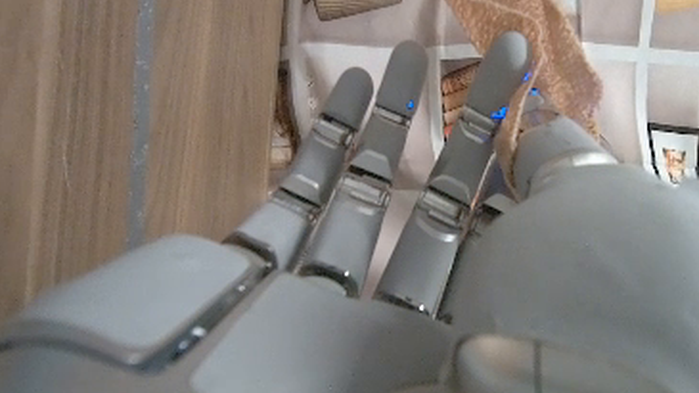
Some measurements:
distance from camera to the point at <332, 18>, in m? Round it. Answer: Close to 0.62m.
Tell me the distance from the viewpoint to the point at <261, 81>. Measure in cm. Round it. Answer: About 59cm from the camera.
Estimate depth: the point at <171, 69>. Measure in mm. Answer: Around 421mm.
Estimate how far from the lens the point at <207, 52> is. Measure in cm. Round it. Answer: It's roughly 47cm from the lens.
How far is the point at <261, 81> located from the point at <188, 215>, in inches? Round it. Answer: ~8in
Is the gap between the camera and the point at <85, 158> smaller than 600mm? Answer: Yes.
